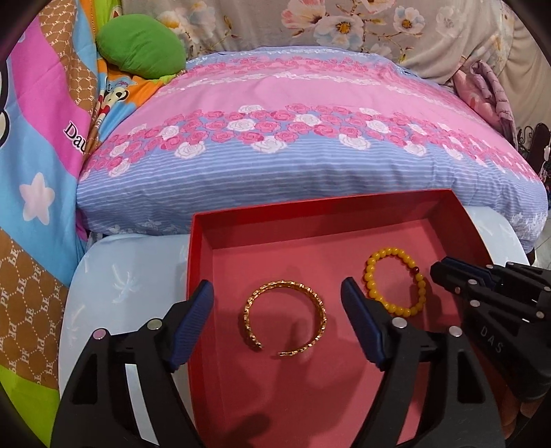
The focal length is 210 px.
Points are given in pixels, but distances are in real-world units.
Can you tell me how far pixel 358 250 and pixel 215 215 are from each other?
12.4 centimetres

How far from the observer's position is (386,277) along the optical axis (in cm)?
16.1

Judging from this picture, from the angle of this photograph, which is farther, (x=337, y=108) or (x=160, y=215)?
(x=337, y=108)

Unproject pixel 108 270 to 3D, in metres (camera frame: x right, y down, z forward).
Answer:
(-0.181, 0.050, 0.174)

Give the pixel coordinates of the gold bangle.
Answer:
(286,319)

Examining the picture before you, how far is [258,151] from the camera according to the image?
0.709 feet

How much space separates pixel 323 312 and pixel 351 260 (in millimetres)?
52

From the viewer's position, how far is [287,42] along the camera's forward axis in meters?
0.643

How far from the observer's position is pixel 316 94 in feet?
1.093

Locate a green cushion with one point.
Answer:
[141,48]

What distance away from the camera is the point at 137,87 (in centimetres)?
36.7

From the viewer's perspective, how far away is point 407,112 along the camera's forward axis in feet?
1.040

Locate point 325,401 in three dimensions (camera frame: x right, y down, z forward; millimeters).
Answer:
(35, 123, 106)

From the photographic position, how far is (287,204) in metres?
0.155

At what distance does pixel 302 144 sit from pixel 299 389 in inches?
9.14

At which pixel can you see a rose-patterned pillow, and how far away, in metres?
[310, 138], 0.233 metres

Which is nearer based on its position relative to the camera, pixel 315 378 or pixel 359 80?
pixel 315 378

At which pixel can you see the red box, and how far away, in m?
[310, 210], 0.162 m

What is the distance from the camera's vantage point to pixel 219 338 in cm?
13.7

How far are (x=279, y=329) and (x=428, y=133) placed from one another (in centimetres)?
36.7

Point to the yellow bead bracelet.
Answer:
(396, 281)

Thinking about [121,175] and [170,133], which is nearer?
[121,175]
